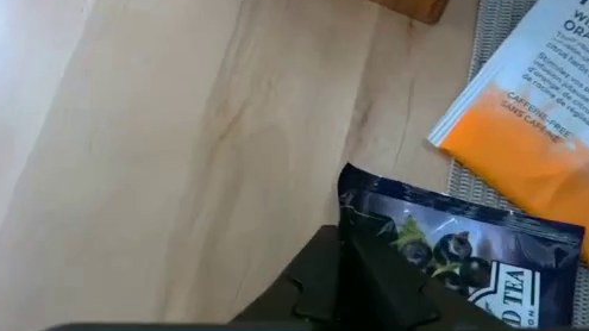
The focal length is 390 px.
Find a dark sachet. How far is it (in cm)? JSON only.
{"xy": [434, 232], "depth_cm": 7.9}
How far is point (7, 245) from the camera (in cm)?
7.7
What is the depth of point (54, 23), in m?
0.082
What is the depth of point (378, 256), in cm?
7.6
